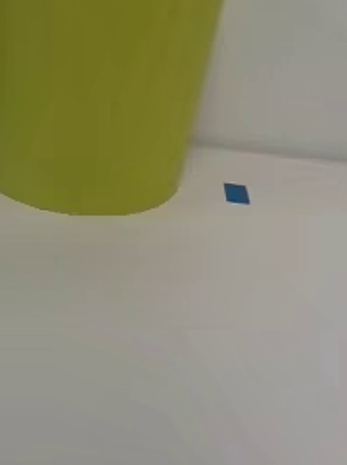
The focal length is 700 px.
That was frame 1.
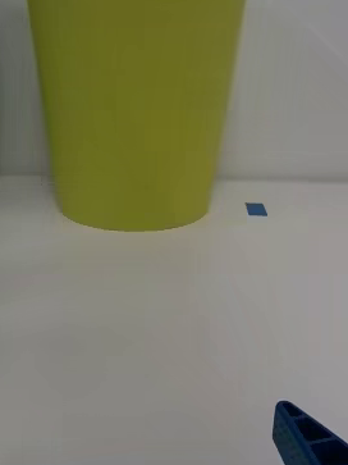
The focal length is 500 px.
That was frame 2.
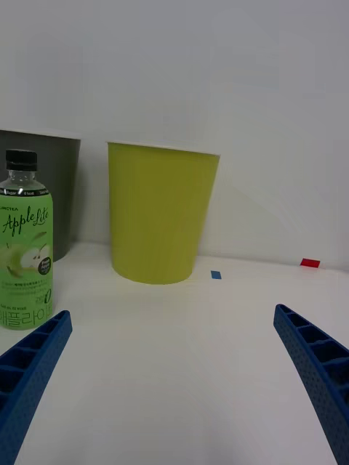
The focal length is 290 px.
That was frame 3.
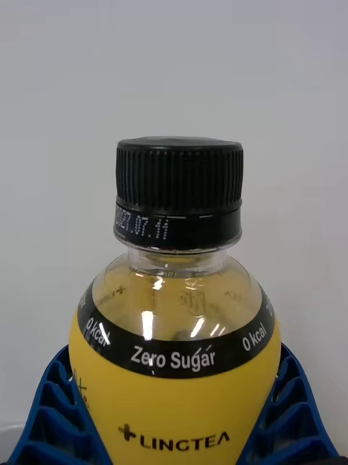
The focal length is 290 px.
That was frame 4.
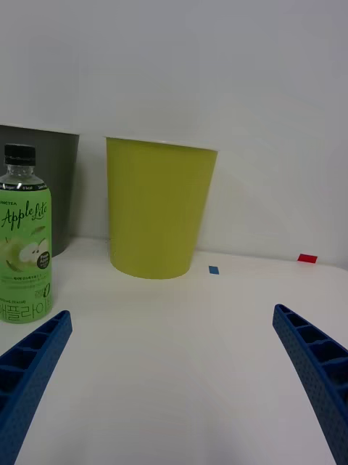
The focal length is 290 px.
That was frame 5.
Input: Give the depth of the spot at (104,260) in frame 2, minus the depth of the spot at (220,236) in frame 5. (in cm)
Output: -25.5
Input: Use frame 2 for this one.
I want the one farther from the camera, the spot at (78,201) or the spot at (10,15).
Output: spot at (10,15)
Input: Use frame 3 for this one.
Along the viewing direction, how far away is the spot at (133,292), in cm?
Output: 46.0
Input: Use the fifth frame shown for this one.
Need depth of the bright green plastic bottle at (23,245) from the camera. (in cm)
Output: 31.1
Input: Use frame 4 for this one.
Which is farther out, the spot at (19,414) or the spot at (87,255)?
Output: spot at (19,414)
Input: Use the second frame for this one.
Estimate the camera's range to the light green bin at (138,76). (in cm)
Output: 40.1
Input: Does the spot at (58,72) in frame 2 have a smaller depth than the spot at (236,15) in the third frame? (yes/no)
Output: Yes
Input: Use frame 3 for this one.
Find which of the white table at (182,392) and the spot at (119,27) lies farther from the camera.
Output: spot at (119,27)
